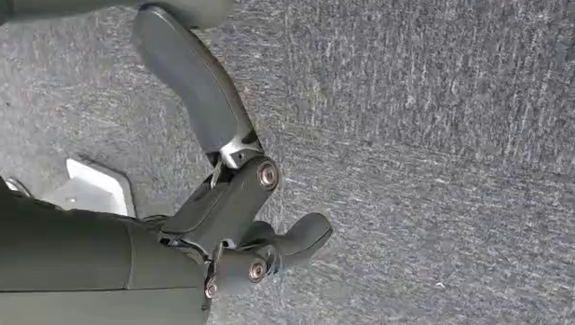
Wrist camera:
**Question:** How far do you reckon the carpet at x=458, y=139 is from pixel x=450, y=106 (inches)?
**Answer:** Around 2.0 in.

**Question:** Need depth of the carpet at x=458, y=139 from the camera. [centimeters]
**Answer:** Around 61.5 cm.

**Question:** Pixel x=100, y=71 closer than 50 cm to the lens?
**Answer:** No.

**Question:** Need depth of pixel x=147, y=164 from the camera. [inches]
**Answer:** Around 42.0 in.

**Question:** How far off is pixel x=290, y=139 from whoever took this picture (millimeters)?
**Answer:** Around 772 mm.

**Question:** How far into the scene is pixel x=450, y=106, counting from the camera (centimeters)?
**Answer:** Around 60.1 cm.

